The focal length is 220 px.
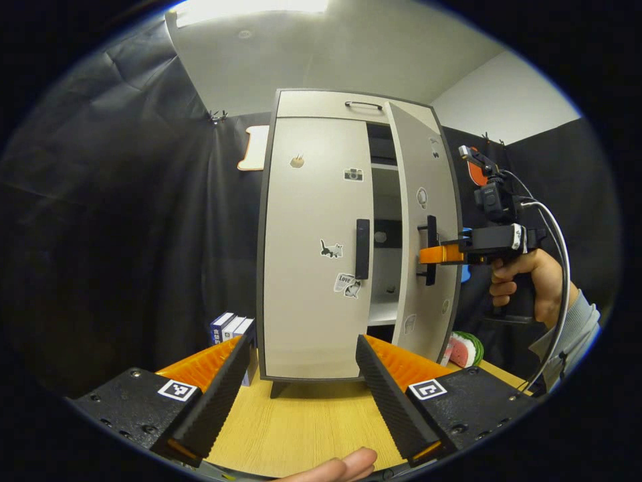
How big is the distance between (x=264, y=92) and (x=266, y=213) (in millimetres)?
1415

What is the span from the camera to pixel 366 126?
53.8 centimetres

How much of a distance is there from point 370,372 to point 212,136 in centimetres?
123.2

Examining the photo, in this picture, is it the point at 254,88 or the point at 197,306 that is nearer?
the point at 197,306

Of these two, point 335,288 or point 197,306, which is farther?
point 197,306

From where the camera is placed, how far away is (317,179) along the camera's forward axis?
0.484m

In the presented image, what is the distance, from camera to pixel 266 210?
467 millimetres

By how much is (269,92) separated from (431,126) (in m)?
1.293

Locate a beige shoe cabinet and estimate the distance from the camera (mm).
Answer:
(313,111), 501 mm

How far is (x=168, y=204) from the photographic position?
24.05 inches

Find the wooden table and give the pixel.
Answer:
(303, 428)

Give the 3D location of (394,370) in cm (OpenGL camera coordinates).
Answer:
(4.2, -8.0, -9.3)

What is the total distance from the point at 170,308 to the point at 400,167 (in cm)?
87.7

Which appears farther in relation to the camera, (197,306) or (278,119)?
(197,306)

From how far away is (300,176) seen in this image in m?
0.480

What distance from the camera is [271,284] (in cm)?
46.5

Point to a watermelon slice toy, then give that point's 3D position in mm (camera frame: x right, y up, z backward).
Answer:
(463, 349), at (584, -481, -606)

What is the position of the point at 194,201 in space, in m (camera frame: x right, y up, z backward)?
(-0.546, 0.202, -0.804)

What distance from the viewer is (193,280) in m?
0.792

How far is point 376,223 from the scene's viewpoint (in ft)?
2.631
